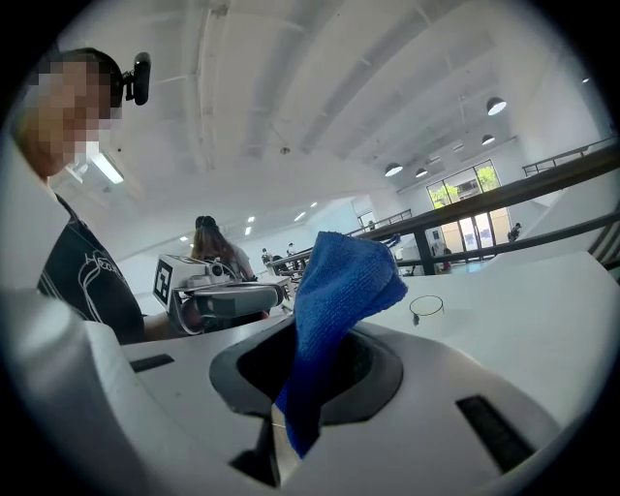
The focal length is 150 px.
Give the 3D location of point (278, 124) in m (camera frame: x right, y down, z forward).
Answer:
(-0.666, -2.548, 2.529)

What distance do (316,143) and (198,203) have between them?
11.103 feet

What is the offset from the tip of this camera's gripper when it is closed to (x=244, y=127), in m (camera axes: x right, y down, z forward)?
(-1.248, -2.317, 2.108)

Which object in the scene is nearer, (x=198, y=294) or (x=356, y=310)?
(x=356, y=310)

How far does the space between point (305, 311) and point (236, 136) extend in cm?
347.5

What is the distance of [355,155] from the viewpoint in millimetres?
4197

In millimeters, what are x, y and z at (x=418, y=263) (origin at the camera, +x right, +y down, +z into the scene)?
(578, 98, 671)

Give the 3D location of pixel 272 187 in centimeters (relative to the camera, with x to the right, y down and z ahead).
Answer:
(-100.2, -155.5, 370.3)

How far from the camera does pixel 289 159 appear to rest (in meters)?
3.557

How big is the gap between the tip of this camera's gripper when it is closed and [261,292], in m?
0.058

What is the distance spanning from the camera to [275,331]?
75 millimetres

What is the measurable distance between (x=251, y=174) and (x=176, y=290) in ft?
12.684

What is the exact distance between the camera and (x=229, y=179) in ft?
10.116

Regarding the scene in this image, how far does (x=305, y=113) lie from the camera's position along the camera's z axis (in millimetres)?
2472

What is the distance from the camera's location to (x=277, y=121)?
243.7cm

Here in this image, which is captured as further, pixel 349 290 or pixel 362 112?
pixel 362 112

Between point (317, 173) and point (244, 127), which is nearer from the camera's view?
point (244, 127)

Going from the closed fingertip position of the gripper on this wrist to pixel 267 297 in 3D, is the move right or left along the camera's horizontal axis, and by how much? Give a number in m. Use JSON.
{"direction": "left", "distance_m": 0.038}

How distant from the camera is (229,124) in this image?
1992 millimetres

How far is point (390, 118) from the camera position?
2.831 meters

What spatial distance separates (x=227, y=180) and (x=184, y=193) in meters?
1.059

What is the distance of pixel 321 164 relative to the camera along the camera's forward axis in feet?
13.218

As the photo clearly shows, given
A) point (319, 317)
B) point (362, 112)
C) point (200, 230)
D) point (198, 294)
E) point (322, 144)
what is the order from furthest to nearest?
1. point (322, 144)
2. point (362, 112)
3. point (200, 230)
4. point (198, 294)
5. point (319, 317)

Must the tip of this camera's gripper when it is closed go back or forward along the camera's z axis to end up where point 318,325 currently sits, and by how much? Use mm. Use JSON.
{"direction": "back", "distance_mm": 38}

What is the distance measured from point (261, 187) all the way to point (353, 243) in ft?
13.106

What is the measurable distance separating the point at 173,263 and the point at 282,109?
132.06 inches

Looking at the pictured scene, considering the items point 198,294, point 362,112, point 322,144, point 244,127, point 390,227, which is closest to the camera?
point 198,294
